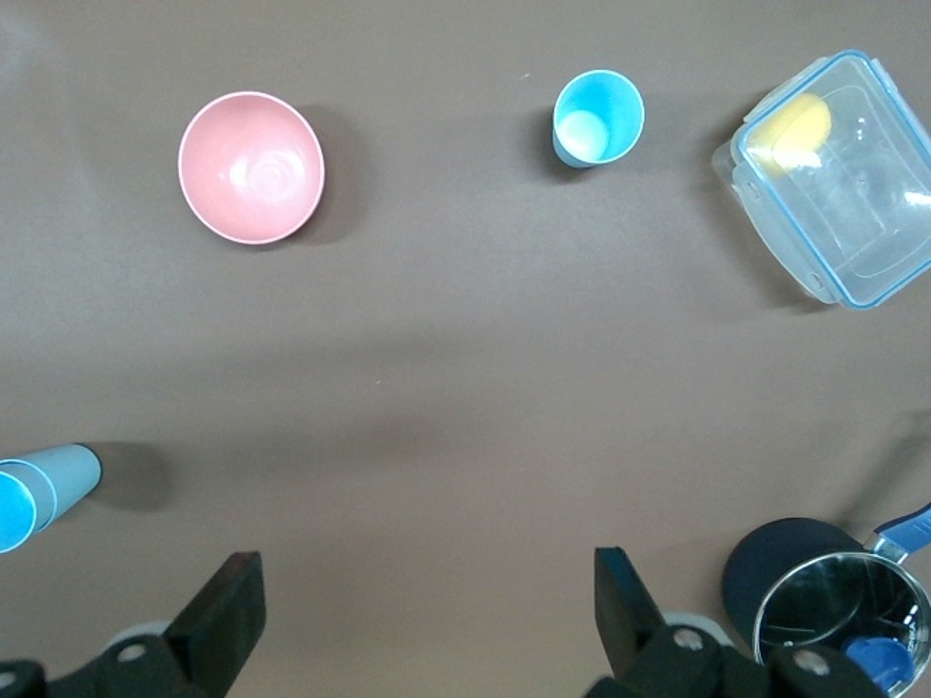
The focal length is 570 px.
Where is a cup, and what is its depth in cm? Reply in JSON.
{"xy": [600, 108], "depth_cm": 53.3}
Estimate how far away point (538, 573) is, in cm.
62.1
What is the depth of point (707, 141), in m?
0.550
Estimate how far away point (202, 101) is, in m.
0.552
